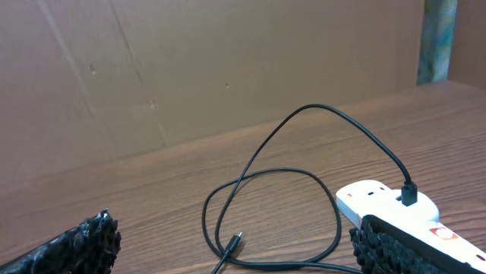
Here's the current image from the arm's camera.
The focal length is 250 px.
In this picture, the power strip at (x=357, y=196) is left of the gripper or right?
right
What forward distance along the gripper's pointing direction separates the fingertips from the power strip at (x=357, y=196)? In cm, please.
17.6
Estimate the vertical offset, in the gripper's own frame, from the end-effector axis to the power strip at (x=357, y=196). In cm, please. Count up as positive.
-12.5
